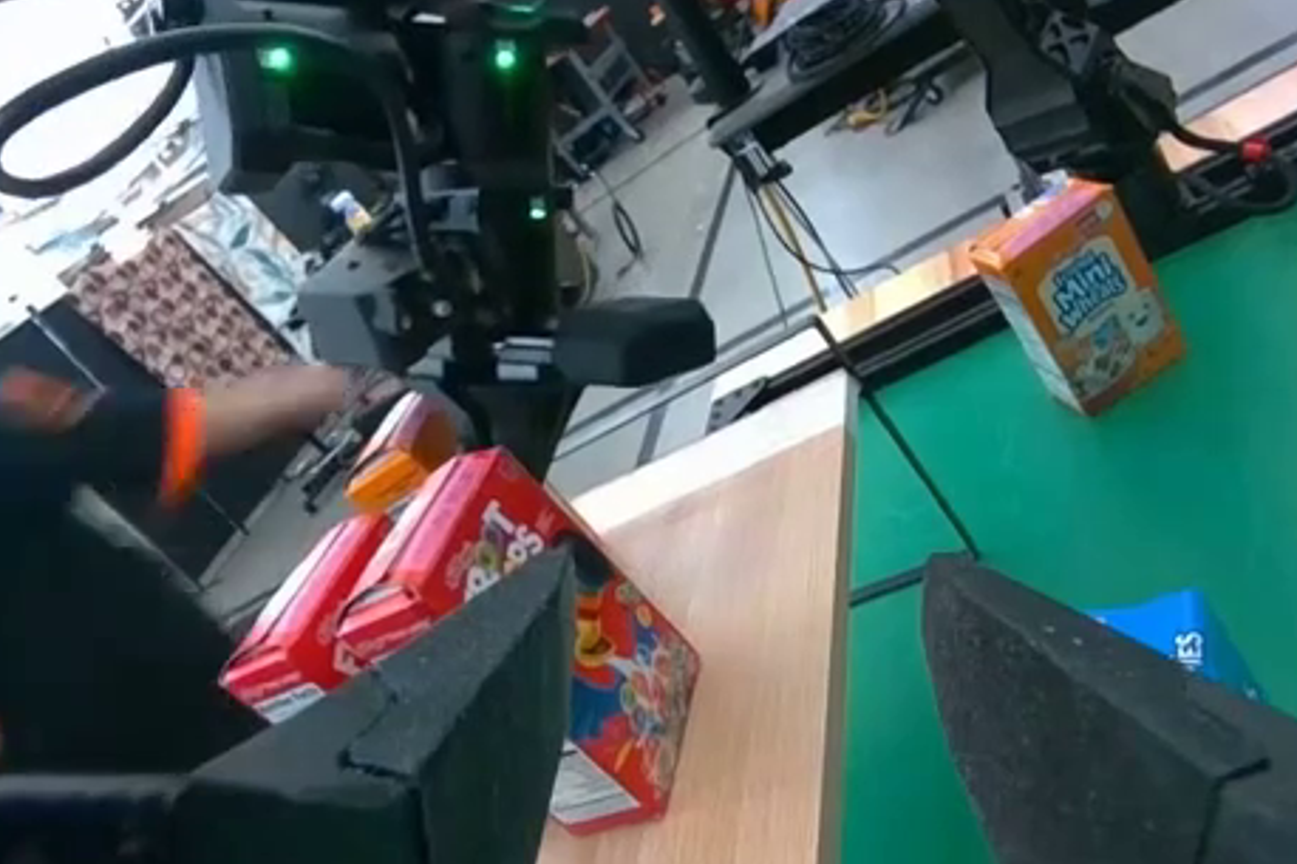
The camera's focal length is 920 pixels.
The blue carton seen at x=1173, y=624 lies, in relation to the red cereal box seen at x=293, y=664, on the right side of it in the image.
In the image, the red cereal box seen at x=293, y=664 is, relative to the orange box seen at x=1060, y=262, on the left.
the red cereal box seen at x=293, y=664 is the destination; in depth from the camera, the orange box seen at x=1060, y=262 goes closer
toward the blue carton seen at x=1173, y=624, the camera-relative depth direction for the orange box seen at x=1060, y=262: closer
